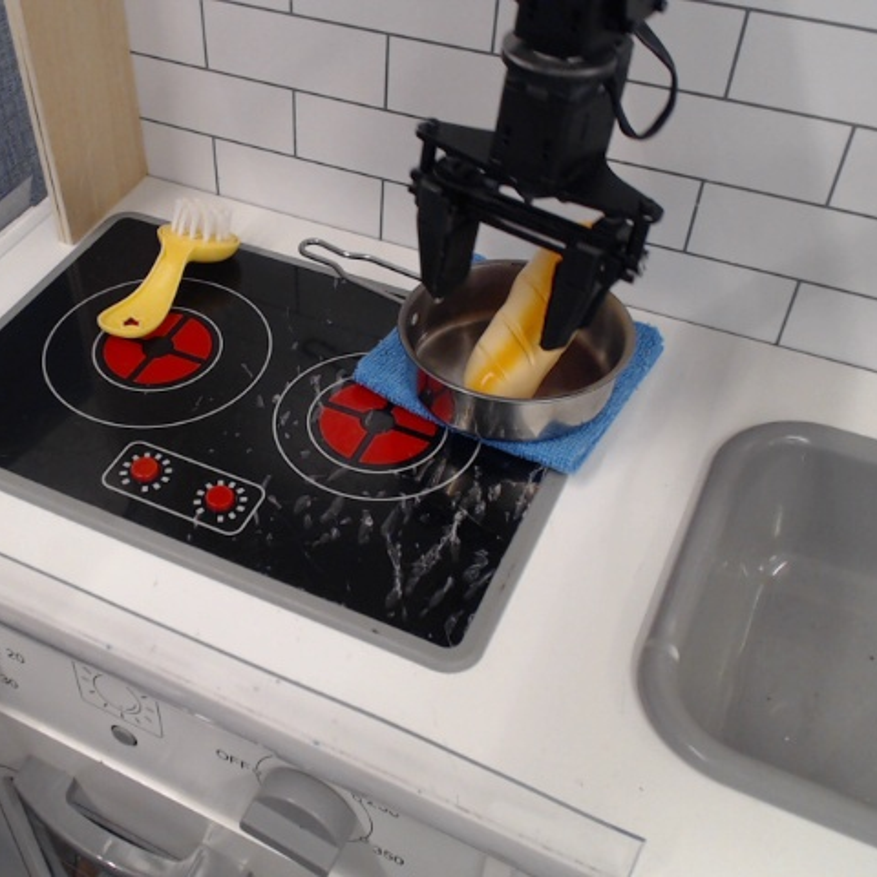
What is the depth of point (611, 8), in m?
0.37
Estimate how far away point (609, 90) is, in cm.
40.7
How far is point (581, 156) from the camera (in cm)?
41.5
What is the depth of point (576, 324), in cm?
42.9
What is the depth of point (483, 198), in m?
0.43
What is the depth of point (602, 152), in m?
0.43
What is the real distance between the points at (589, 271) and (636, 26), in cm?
8.5
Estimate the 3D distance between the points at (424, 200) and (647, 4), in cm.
10.7
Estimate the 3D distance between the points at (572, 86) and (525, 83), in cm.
2.0
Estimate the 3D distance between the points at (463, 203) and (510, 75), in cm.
6.1
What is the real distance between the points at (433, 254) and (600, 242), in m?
0.07
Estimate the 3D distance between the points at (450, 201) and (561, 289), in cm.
5.6
